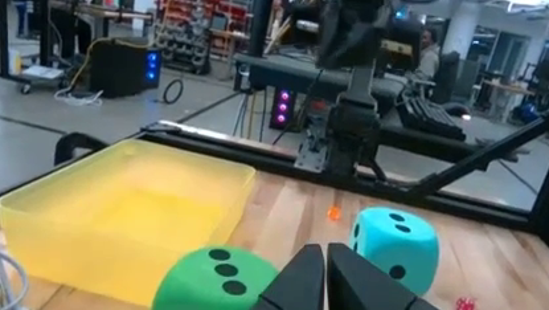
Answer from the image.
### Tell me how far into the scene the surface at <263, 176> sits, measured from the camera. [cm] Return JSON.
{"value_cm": 73.8}

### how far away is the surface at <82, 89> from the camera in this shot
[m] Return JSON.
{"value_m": 4.577}

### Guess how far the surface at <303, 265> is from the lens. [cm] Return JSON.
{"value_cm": 8.9}

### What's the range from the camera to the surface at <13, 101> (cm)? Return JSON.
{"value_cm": 397.0}

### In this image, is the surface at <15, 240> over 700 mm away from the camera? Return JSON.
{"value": false}

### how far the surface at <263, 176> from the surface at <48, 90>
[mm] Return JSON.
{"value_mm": 4492}

